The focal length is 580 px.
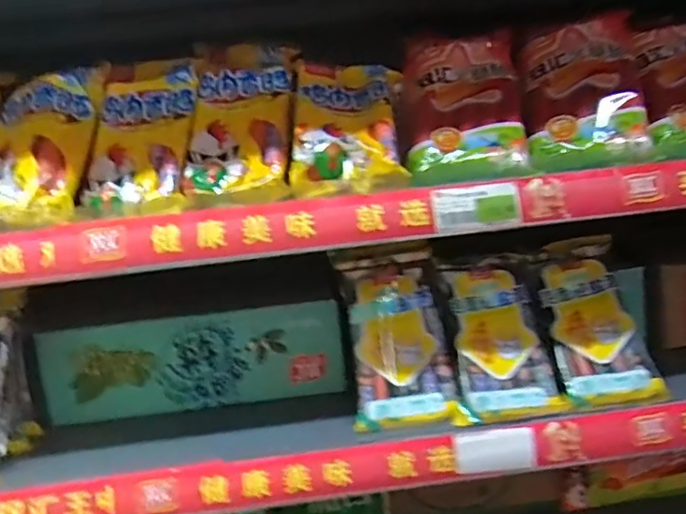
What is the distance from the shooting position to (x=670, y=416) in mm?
582

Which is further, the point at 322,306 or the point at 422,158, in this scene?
the point at 322,306

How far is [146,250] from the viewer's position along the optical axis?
20.27 inches

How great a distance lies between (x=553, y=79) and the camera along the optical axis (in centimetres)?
62.1

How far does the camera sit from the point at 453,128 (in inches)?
23.32

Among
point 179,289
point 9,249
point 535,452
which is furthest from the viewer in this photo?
point 179,289

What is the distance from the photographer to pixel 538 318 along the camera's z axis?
62.9 centimetres

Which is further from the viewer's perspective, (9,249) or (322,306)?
(322,306)

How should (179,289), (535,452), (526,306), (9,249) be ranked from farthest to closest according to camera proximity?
(179,289), (526,306), (535,452), (9,249)

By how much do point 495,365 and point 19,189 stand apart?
501 mm

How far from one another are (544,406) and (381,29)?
70.3 centimetres

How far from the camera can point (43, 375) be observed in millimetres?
669

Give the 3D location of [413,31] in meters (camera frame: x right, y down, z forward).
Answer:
(0.119, -0.382, 0.974)

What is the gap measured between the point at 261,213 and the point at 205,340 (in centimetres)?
22.9

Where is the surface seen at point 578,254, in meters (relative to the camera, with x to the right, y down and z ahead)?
(0.287, -0.003, 0.700)

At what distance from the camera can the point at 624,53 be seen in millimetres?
637

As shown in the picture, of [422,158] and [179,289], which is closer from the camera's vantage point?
[422,158]

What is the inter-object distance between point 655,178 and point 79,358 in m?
0.639

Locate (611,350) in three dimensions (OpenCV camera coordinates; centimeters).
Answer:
(28.1, 9.8, 60.1)

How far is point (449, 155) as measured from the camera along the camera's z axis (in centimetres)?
58.3

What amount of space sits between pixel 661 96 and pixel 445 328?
1.162ft

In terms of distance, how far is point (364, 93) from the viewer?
2.026 ft

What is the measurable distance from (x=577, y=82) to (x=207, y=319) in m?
0.484
